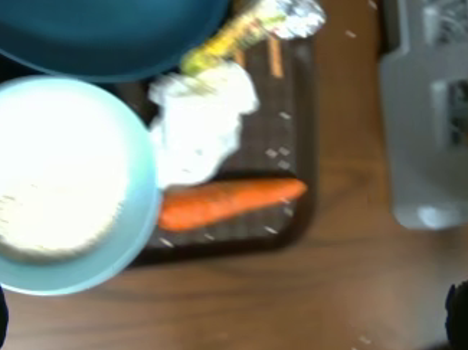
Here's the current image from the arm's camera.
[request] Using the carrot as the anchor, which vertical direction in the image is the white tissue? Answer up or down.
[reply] up
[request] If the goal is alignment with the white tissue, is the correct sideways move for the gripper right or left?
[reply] left
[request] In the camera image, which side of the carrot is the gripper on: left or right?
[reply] right
